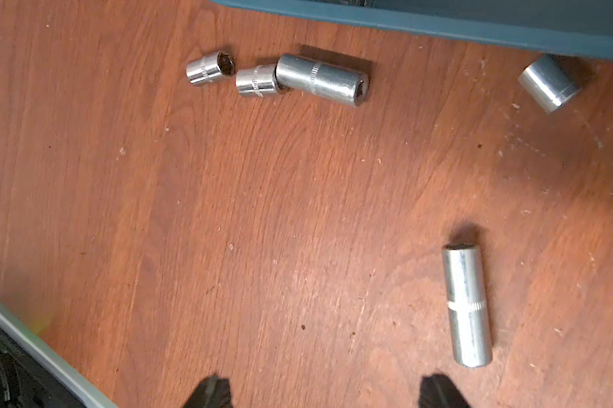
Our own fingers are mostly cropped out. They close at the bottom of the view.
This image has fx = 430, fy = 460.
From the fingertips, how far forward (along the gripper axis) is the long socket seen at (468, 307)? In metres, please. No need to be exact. The long socket seen at (468, 307): 0.08 m.
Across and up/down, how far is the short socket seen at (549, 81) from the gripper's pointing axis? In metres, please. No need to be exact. Move the gripper 0.08 m right and 0.04 m up.
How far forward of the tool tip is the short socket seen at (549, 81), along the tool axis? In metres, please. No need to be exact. Roughly 0.10 m ahead of the tips.
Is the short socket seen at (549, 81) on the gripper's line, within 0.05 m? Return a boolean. false
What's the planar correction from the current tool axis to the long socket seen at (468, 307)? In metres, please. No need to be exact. To center the long socket seen at (468, 307) on the tool axis, the gripper moves 0.06 m right and 0.05 m down.
